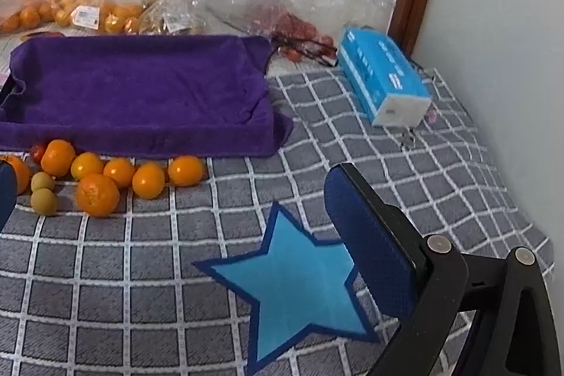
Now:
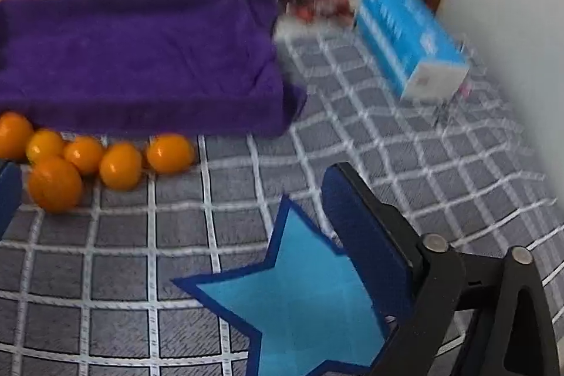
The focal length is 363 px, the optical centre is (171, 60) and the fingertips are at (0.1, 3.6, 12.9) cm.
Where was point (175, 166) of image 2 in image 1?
[190, 180]
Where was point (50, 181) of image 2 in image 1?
[95, 192]
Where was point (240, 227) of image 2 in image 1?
[241, 225]
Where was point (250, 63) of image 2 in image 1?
[247, 98]
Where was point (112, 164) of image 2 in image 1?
[142, 179]
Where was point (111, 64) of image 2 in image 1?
[133, 99]
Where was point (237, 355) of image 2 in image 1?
[242, 319]
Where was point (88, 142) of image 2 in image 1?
[121, 162]
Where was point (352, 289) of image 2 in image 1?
[329, 270]
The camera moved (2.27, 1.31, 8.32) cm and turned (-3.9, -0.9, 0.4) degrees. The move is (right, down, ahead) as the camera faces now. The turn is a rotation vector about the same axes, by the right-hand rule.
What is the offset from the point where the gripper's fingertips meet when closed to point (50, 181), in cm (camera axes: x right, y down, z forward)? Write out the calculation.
Match in image 1: (95, 192)
Lens distortion: too large to triangulate
Depth by eye ≈ 23.7 cm
Right of the camera ≈ -8.6 cm
Down from the camera ≈ 8.5 cm
Offset = (right, down, depth) − fingertips = (-8.6, 8.5, 23.7) − (0.1, 3.6, 12.9) = (-8.7, 4.9, 10.8) cm
Between the fingers? no
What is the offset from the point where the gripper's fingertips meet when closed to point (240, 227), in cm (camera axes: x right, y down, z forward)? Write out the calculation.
Match in image 1: (241, 225)
Lens distortion: too large to triangulate
Depth by eye ≈ 23.6 cm
Right of the camera ≈ 4.9 cm
Down from the camera ≈ 11.9 cm
Offset = (right, down, depth) − fingertips = (4.9, 11.9, 23.6) − (0.1, 3.6, 12.9) = (4.8, 8.3, 10.7) cm
Between the fingers? no
